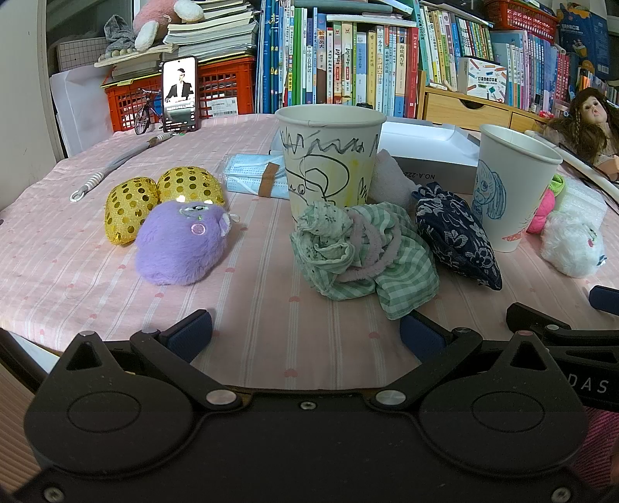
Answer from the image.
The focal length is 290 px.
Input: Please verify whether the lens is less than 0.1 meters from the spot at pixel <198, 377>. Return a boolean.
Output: true
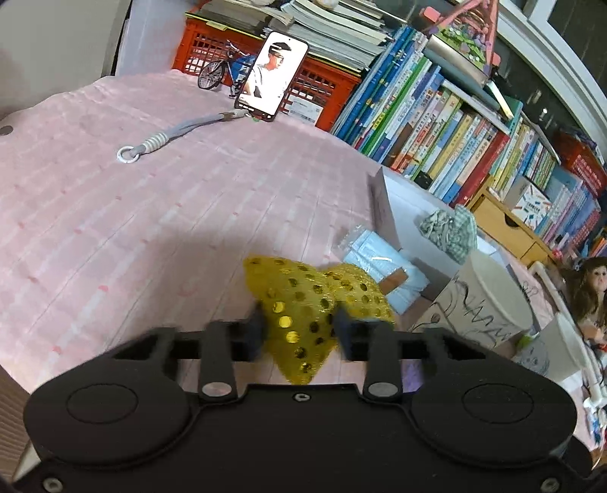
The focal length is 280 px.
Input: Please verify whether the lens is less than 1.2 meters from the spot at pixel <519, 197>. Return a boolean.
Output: true
